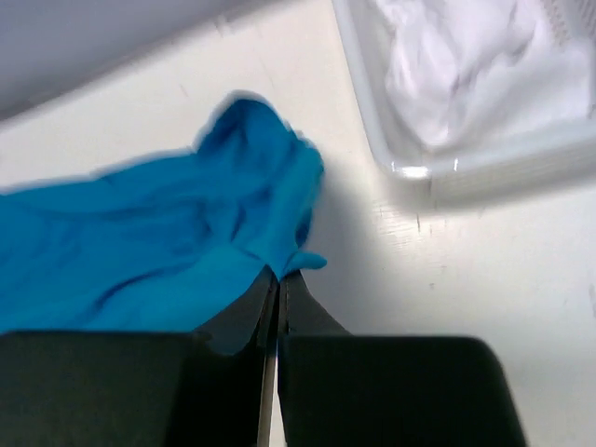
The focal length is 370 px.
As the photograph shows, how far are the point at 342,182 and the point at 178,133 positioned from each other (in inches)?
9.63

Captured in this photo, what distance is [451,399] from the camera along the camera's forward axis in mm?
30

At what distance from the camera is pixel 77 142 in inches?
22.02

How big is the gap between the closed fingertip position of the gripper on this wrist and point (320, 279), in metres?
0.271

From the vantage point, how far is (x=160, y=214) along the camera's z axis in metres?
0.458

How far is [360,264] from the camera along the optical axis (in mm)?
405

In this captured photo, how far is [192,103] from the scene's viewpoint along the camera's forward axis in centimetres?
50.5

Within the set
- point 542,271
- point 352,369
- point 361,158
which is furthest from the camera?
point 361,158

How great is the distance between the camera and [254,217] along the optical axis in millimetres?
424

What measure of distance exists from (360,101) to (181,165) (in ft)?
0.824

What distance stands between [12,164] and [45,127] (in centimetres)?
8.6

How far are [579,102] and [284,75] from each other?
317mm

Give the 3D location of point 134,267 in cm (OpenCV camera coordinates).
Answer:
(-20.3, 4.8, 45.0)

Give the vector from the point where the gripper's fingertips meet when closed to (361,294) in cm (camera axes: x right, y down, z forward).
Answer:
(7.6, 5.5, 25.1)

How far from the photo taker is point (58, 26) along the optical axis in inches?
19.41

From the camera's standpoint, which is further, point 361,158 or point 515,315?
point 361,158

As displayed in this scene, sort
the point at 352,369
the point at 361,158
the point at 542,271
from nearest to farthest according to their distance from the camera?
the point at 352,369 < the point at 542,271 < the point at 361,158

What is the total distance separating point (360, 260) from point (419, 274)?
6.4cm

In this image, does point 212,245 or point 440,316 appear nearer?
point 440,316

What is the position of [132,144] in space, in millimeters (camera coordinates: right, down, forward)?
(-240, -122, 526)

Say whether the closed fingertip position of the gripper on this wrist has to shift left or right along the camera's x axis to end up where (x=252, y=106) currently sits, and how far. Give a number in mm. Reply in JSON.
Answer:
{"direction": "left", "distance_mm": 49}

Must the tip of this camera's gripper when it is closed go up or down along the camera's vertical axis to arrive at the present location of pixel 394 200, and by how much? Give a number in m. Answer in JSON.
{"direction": "up", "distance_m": 0.048}

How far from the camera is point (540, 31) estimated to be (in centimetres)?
36.1

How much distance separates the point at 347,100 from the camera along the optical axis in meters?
0.437

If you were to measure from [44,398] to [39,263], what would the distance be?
1.903ft

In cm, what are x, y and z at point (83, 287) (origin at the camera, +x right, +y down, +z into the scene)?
(-27.7, 7.5, 46.6)

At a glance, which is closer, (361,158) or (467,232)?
(467,232)
